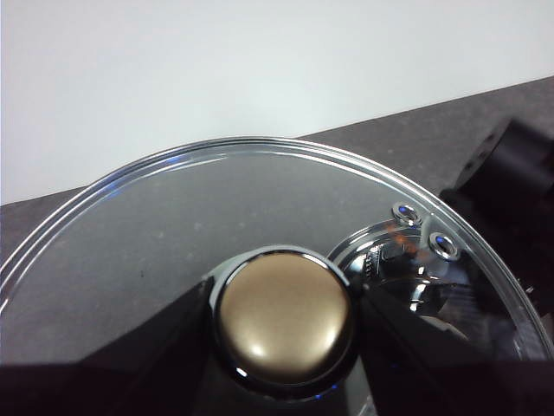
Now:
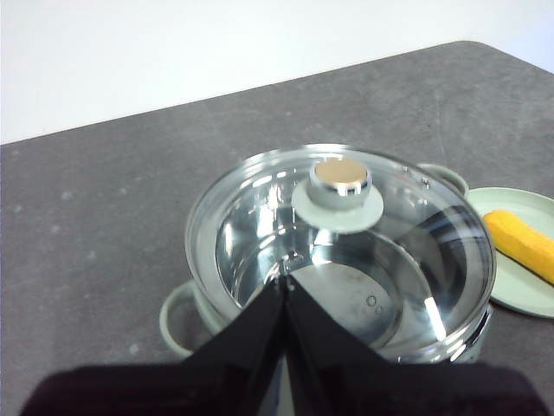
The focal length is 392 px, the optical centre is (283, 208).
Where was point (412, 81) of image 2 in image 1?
[523, 118]
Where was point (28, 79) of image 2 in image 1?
[170, 125]
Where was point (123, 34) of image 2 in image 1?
[246, 85]
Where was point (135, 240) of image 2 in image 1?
hidden
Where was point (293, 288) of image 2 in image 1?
on the gripper
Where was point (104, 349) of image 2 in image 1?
hidden
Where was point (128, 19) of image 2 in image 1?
[251, 73]
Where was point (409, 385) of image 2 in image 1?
on the gripper
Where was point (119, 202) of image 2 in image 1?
[239, 235]
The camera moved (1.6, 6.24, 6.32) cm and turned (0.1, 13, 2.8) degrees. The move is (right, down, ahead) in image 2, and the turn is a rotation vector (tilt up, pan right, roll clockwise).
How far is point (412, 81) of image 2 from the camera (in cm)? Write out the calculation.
In image 1: (523, 118)
Lens distortion: small
Without the rotation = (523, 118) rotated by (-0.1, -13, -2.8) degrees = (410, 119)
Parallax in y = 119 − 81 = 38 px
Pixels from centre = 119 − 208 = -89 px
Depth = (focal length × move down − pixels from centre × move ahead) ÷ parallax = (392 × 6.24 − (-89) × 6.32) ÷ 38 = (2446.08 − (-562.48)) ÷ 38 = 3008.56 ÷ 38 = 79.2 cm
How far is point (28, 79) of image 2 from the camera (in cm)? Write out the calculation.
In image 1: (170, 125)
Lens distortion: small
Without the rotation = (170, 125) rotated by (-0.1, -13, -2.8) degrees = (61, 126)
Parallax in y = 126 − 79 = 47 px
Pixels from centre = 126 − 208 = -82 px
Depth = (focal length × move down − pixels from centre × move ahead) ÷ parallax = (392 × 6.24 − (-82) × 6.32) ÷ 47 = (2446.08 − (-518.24)) ÷ 47 = 2964.32 ÷ 47 = 63.1 cm
